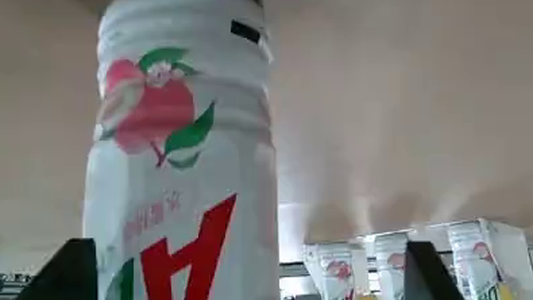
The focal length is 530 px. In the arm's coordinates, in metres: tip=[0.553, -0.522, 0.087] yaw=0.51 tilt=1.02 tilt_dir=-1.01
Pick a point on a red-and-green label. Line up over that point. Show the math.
Red-and-green label: pixel (180, 218)
Where the gripper would land: (254, 247)
Offset right in the image ≈ -0.020 m
Offset up in the image ≈ 0.010 m
Image right, in the arm's axes = (cos(yaw), sin(yaw)) = (cos(0.51), sin(0.51)) = (0.873, 0.488)
Image up, in the arm's axes = (-sin(yaw), cos(yaw)) = (-0.488, 0.873)
Move = offset right × image right + offset up × image up = -0.020 × (0.873, 0.488) + 0.010 × (-0.488, 0.873) = (-0.022, -0.001) m
Target = tip + move = (0.553, -0.522) + (-0.022, -0.001) = (0.531, -0.523) m
Distance to move = √((-0.022)² + (-0.001)²) = 0.022 m
Lined up already (within 0.02 m)? 0.022 ≥ 0.02, so no
